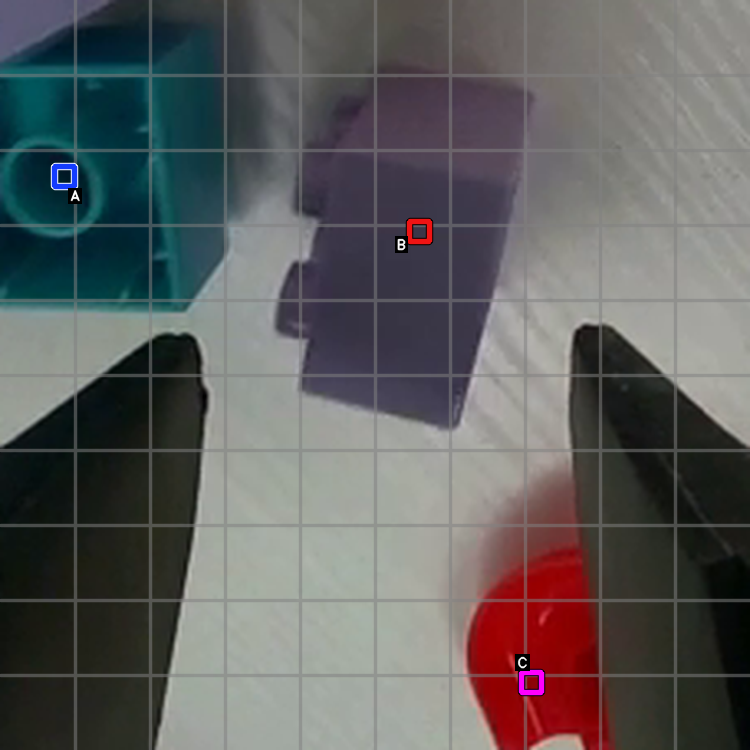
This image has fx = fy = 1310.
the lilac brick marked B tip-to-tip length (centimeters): 4.2
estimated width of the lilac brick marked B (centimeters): 2.1
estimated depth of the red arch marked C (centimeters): 18.8
